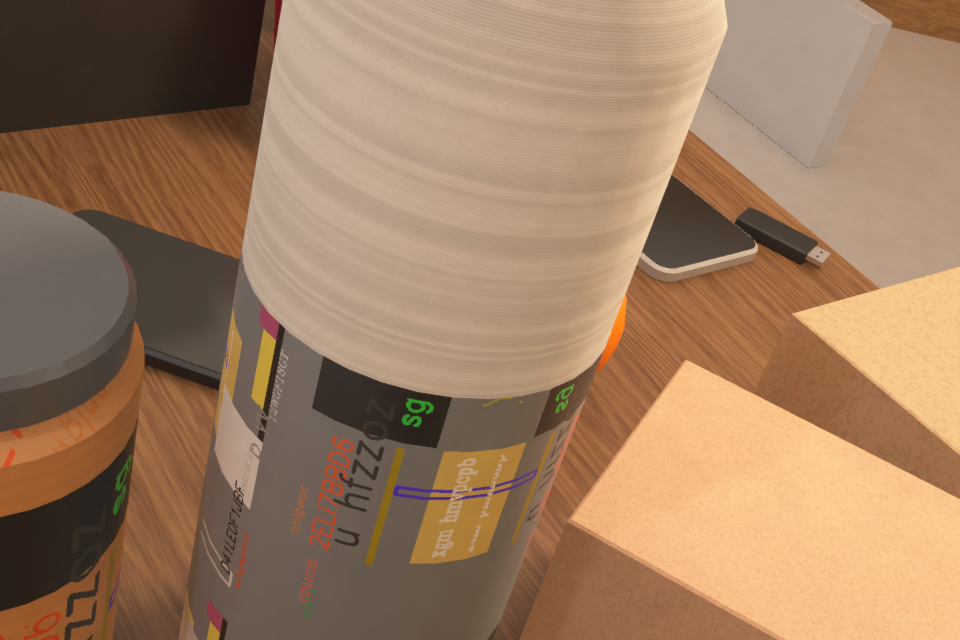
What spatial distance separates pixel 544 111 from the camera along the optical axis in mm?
225

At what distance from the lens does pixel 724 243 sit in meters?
0.649

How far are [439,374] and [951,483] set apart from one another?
282mm

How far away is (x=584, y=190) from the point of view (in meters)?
0.239

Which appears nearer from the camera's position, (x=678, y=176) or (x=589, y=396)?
(x=589, y=396)

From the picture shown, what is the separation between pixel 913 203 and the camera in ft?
8.962

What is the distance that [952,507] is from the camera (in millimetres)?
384

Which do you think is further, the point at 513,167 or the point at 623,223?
the point at 623,223

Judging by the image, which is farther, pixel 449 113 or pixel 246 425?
pixel 246 425

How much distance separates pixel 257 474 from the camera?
0.293 m

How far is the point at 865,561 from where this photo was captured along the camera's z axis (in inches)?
13.96

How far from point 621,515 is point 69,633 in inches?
5.71

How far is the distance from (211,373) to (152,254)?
0.076 m

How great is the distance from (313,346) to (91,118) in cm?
38.8

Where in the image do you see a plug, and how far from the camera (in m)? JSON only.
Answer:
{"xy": [781, 238], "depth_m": 0.668}

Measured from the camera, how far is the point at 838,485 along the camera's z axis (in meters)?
0.379

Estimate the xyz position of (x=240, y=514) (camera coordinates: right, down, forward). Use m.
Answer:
(-0.057, 0.046, 0.304)

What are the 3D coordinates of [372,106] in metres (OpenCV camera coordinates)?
(-0.020, -0.039, 0.231)
